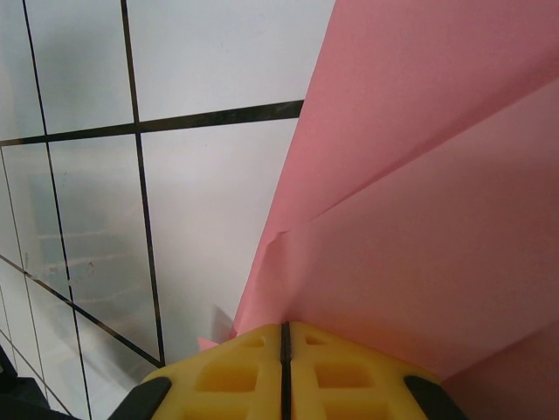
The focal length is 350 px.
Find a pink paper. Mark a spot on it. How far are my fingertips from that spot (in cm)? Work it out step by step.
Where the fingertips would meet: at (286, 341), depth ≈ 9.3 cm
Pink paper: at (431, 269), depth ≈ 6.6 cm
Forward = object depth - fingertip depth = 6.6 - 9.3 = -2.7 cm
Right of the fingertips ≈ 2.7 cm
Down from the fingertips ≈ -2.4 cm
Total distance = √(forward² + right² + down²) = √((-2.7)² + 2.7² + (-2.4)²) = 4.5 cm
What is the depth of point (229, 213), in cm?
10.3
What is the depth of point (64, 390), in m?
0.26
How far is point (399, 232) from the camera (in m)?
0.07
